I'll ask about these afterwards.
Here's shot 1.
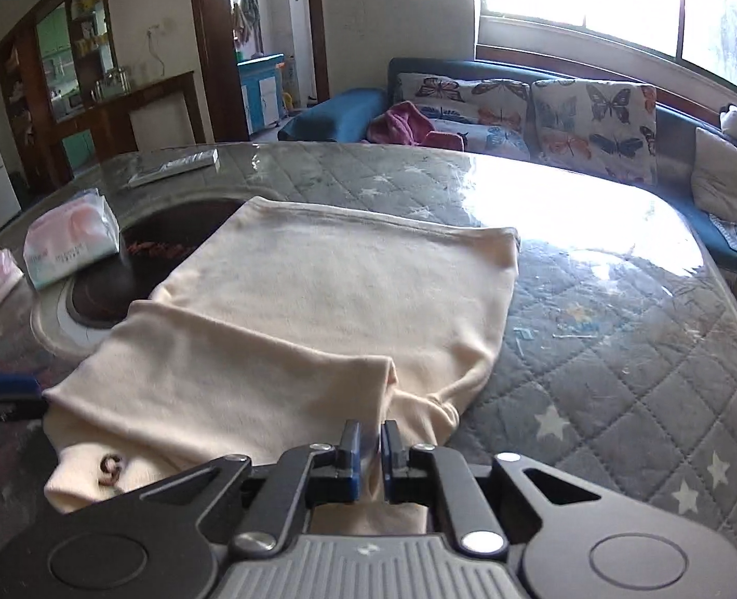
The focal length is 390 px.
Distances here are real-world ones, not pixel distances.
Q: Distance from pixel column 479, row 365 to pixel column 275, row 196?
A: Pixel column 275, row 196 and pixel column 479, row 365 sit about 32.9 cm from each other.
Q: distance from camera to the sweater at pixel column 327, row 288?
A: The sweater at pixel column 327, row 288 appears at a camera distance of 29.1 cm.
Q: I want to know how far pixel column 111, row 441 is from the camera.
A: In this image, the depth of pixel column 111, row 441 is roughly 17.7 cm.
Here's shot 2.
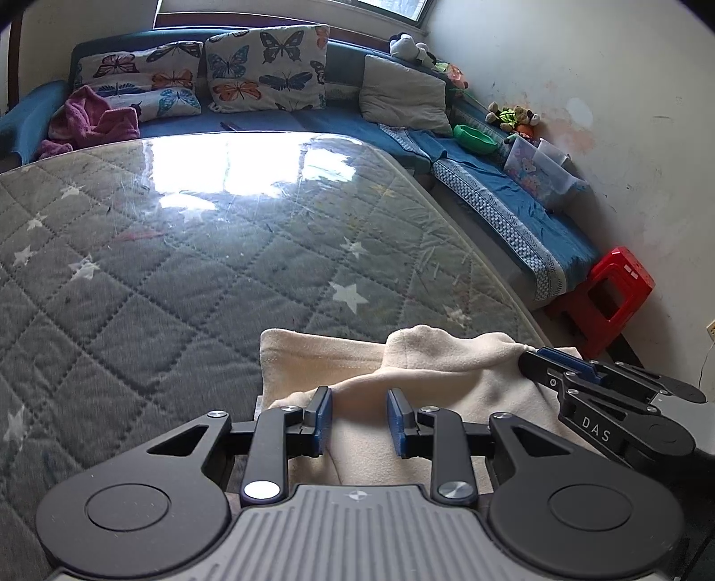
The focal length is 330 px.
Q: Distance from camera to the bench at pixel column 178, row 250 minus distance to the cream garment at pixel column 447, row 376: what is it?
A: Taking the cream garment at pixel column 447, row 376 as the reference, the bench at pixel column 178, row 250 is farther away by 3.1 cm.
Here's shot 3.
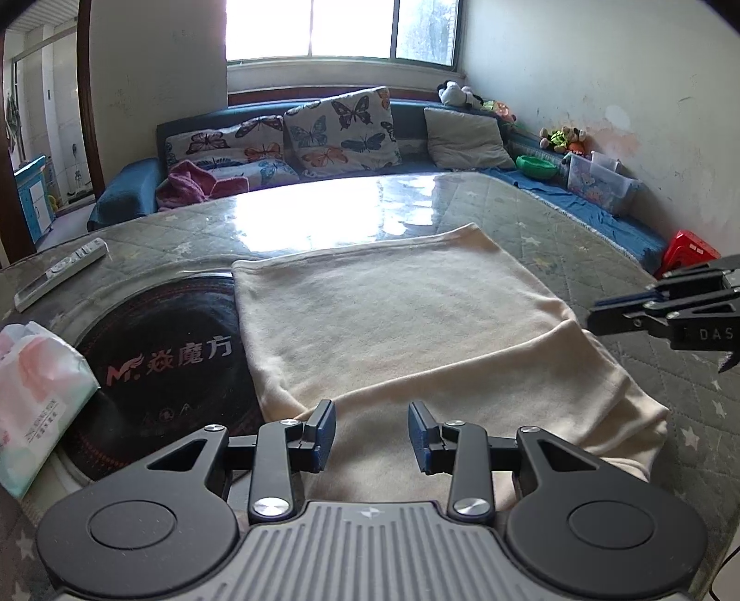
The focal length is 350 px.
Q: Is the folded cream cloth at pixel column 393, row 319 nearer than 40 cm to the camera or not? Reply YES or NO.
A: YES
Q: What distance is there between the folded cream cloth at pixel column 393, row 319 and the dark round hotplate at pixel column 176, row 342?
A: The distance from the folded cream cloth at pixel column 393, row 319 to the dark round hotplate at pixel column 176, row 342 is 17.6 cm.
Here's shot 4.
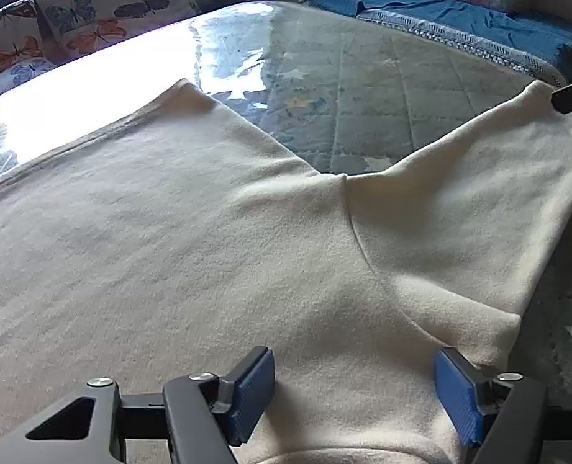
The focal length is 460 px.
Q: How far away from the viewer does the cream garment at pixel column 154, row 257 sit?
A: The cream garment at pixel column 154, row 257 appears at a camera distance of 22.0 cm.
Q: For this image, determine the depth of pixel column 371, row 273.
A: The distance between the lens and pixel column 371, row 273 is 19.5 cm.
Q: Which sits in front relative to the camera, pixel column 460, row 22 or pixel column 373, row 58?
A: From the camera's viewpoint, the closer of pixel column 460, row 22 and pixel column 373, row 58 is pixel column 373, row 58.
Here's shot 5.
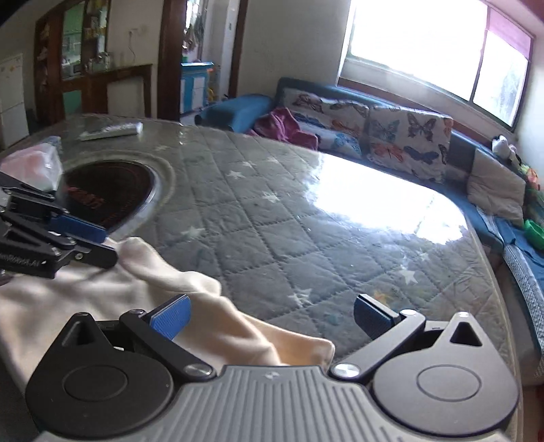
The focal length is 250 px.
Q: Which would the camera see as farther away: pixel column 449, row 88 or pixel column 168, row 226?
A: Of pixel column 449, row 88 and pixel column 168, row 226, the one farther from the camera is pixel column 449, row 88.
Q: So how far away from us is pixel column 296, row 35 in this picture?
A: Pixel column 296, row 35 appears at a camera distance of 140.6 cm.
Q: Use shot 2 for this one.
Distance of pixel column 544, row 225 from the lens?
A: Pixel column 544, row 225 appears at a camera distance of 129.9 cm.
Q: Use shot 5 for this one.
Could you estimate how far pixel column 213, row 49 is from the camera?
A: Measured from the camera, pixel column 213, row 49 is 307.0 cm away.
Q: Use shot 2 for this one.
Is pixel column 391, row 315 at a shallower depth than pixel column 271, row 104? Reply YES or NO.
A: YES
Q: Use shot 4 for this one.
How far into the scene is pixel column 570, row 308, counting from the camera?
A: The z-distance from the camera to pixel column 570, row 308 is 17.4 cm.
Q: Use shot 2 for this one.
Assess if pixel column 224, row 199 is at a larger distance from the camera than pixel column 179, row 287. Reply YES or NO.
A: YES
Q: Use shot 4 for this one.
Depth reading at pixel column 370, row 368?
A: The depth of pixel column 370, row 368 is 16.2 cm.
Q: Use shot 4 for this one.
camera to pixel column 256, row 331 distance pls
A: Pixel column 256, row 331 sits 18.2 cm from the camera.
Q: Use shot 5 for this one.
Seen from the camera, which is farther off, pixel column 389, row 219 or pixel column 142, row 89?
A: As for pixel column 389, row 219 and pixel column 142, row 89, the farther away is pixel column 142, row 89.
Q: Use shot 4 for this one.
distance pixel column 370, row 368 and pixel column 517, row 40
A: The estimated distance from pixel column 517, row 40 to pixel column 370, row 368 is 156.8 cm.
